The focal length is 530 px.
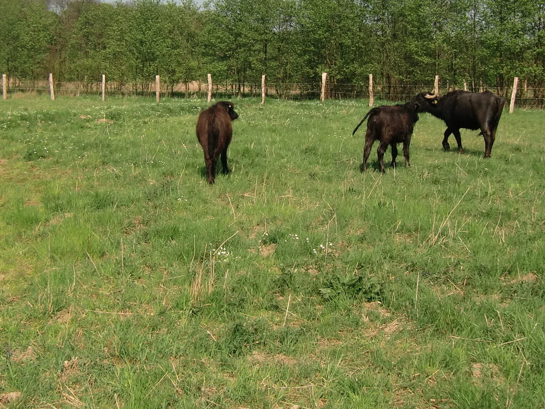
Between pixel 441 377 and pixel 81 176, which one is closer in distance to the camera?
pixel 441 377

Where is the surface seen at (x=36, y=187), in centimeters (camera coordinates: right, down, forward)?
(-466, -35, 1027)

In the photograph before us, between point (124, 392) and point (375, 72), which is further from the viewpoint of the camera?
point (375, 72)

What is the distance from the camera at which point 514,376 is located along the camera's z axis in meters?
4.46

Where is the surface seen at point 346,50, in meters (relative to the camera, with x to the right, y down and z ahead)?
(5.84, -12.24, 41.64)

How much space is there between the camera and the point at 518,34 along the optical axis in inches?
1428

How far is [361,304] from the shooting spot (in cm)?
567

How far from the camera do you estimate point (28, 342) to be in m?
5.11

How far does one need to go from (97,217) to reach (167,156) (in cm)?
405

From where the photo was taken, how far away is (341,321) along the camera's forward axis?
5353 mm

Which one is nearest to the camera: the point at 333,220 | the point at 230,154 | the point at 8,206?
the point at 333,220

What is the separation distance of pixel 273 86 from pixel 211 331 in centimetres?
4146

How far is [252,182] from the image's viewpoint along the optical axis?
9791 millimetres

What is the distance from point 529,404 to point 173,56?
43.9 m

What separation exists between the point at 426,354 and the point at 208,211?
4.35 metres

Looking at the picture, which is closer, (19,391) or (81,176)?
(19,391)

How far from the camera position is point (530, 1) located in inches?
1400

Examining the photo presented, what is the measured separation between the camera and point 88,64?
4570 centimetres

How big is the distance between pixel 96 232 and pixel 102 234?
96mm

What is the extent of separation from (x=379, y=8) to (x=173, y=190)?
36566mm

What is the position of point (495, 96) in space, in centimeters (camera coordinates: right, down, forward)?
(541, -270, 1328)

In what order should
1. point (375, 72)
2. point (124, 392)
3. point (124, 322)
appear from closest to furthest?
point (124, 392), point (124, 322), point (375, 72)

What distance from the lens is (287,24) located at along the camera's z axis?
44.5 m
